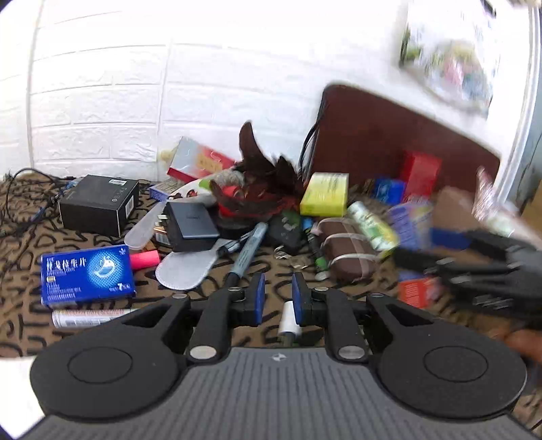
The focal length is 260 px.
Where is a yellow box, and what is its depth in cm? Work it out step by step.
Position in the image: (326, 194)
Edges: (304, 193), (347, 195)
Size in the image = √((347 − 304)² + (195 − 193)²) = 43 px
True size ≈ 7.0 cm
Depth = focal length × true size ÷ size in the image = 260 × 7.0 ÷ 43 = 42.3 cm
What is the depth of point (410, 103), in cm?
53.4
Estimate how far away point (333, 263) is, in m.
0.309
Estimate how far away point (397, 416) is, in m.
0.036
